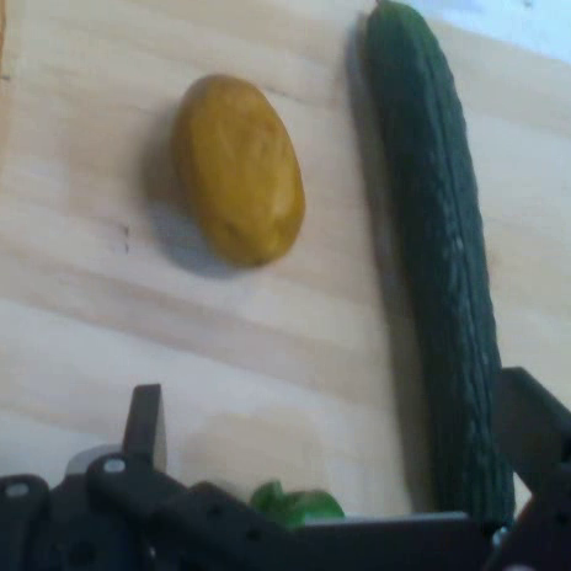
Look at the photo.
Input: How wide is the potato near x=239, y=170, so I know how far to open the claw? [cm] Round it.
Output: 5 cm
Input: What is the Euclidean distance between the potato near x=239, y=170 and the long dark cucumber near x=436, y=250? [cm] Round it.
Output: 10 cm
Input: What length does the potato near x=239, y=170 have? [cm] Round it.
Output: 9 cm
